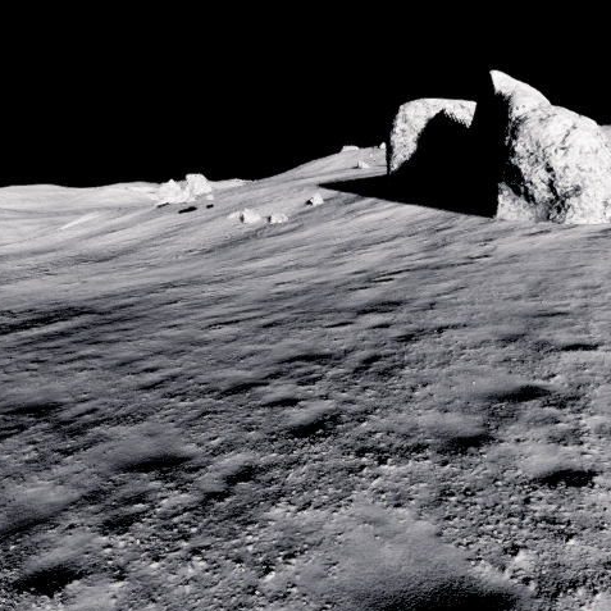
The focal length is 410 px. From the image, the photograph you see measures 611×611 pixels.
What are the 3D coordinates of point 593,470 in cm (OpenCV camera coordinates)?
(337, 192, 528)

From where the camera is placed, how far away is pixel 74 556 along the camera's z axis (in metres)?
4.50

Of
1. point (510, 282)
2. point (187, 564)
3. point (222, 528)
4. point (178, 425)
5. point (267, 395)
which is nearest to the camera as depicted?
point (187, 564)

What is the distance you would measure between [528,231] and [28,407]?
1915cm

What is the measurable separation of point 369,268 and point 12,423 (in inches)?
520

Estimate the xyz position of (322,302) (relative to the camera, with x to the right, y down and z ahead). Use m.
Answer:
(0.51, -0.13, 13.59)

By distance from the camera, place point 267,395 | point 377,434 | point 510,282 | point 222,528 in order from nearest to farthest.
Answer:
point 222,528 < point 377,434 < point 267,395 < point 510,282

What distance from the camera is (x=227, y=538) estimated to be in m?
4.62

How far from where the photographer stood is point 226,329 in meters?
12.2

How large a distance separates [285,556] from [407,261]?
14210 mm

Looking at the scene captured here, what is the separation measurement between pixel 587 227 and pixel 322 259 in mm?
11046

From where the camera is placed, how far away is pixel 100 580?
13.7ft

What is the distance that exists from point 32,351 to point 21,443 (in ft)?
22.9

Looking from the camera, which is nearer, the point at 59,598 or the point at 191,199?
the point at 59,598

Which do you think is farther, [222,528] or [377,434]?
[377,434]

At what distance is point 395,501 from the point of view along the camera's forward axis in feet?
16.3

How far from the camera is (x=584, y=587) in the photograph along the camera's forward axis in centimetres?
390

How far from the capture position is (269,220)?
38171 mm

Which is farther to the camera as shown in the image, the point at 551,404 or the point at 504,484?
the point at 551,404

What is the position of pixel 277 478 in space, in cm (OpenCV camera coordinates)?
(-39, 225, 552)

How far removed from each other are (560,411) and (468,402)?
1226mm

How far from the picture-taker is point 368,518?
15.6 feet

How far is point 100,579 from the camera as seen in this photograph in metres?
4.20
